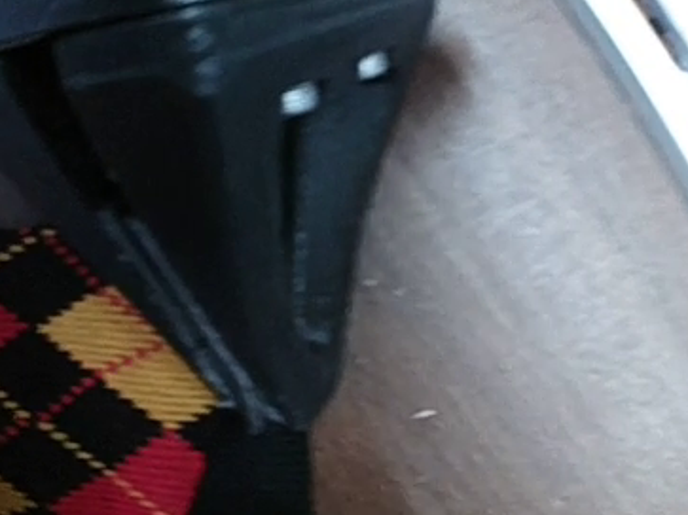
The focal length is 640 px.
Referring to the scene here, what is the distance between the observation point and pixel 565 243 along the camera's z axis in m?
0.129

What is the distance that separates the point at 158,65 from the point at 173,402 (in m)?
0.085

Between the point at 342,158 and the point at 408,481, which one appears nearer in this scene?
the point at 342,158

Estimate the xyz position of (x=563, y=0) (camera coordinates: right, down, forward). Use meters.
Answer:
(0.050, -0.059, 0.132)

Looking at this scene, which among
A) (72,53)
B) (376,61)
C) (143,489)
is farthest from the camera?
(143,489)

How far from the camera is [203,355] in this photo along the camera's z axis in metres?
0.105

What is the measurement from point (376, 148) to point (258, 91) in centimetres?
4.8

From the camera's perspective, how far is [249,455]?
11.9cm

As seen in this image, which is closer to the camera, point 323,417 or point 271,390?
point 271,390

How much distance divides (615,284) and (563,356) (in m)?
0.019

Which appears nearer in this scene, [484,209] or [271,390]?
[271,390]

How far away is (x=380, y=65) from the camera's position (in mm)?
95

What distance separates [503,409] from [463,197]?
45 millimetres

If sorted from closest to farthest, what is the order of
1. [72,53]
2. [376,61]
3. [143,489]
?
[72,53] < [376,61] < [143,489]

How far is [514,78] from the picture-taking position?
131 mm

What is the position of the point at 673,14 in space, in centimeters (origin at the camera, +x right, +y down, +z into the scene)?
(7.8, -5.8, 13.0)

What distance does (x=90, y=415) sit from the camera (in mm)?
125

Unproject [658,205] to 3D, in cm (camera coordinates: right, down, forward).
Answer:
(6.9, -1.1, 12.8)

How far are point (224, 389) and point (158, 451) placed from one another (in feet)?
0.087

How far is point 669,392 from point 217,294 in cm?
10.1

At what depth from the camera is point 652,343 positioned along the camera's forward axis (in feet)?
0.414

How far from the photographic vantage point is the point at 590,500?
0.125m

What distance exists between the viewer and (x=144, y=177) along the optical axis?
2.69 inches
